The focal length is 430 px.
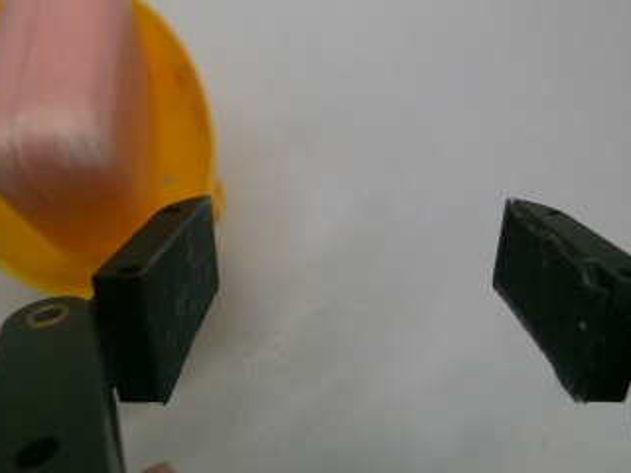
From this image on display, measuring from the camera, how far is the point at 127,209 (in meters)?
0.11

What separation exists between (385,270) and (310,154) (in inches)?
2.58

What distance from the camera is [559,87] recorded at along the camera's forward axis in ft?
0.80

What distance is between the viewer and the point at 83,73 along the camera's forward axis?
10.4 centimetres

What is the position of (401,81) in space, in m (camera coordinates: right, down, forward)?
(0.047, -0.084, 0.231)

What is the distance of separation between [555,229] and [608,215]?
5.94 inches

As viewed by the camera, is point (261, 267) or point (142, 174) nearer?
point (142, 174)

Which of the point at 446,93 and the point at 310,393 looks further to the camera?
the point at 446,93

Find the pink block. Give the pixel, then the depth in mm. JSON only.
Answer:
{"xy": [60, 109], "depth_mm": 97}

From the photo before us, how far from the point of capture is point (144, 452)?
13.6 centimetres

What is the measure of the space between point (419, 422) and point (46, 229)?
0.430ft

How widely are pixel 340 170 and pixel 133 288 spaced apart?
137 mm

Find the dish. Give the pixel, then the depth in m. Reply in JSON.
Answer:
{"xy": [178, 148], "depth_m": 0.156}

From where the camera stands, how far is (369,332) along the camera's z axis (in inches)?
6.40

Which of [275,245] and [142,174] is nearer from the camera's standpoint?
[142,174]

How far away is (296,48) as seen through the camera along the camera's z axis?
0.769ft

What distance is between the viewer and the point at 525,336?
0.554 ft

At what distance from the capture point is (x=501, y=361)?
16.3 centimetres

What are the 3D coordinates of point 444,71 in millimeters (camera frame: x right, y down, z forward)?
(73, -93, 240)
